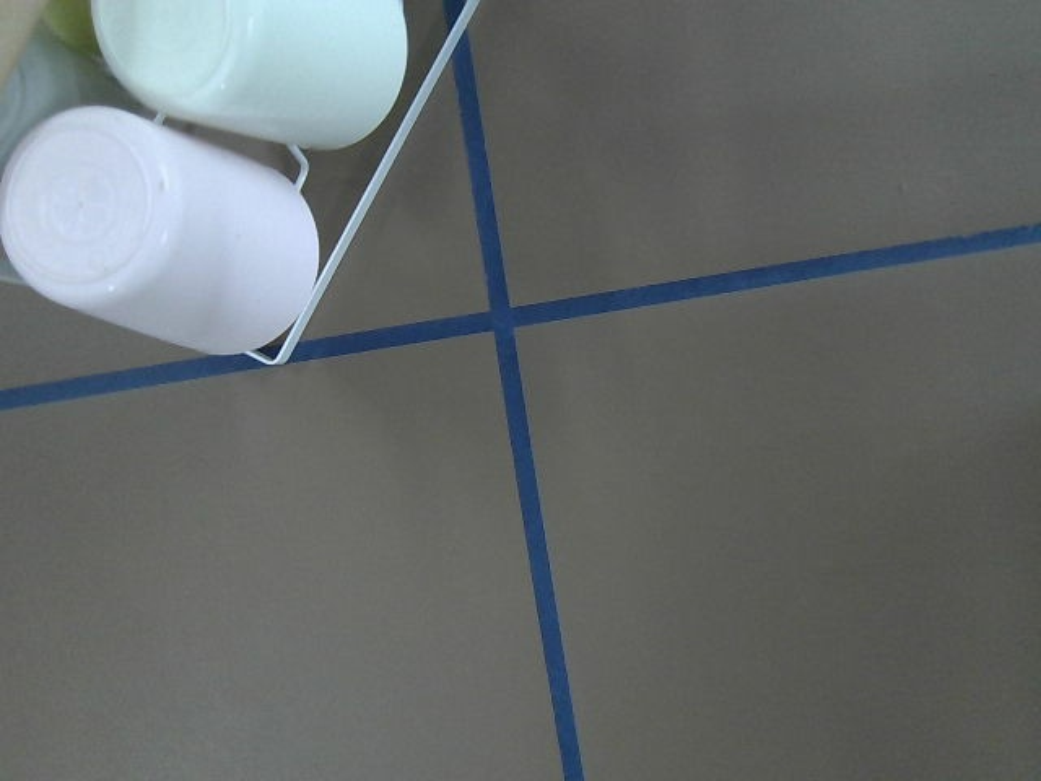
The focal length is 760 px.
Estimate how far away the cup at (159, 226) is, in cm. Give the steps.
True size ≈ 6.1 cm
Opposite edges: (122, 324), (193, 138)
Size in the image = √((193 - 122)² + (324 - 138)²) = 199 px
Distance from the camera = focal length × true size / size in the image = 760 × 6.1 / 199 = 23.3 cm
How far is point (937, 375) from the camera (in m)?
0.380
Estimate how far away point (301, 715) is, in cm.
38.3
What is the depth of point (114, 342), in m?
0.376
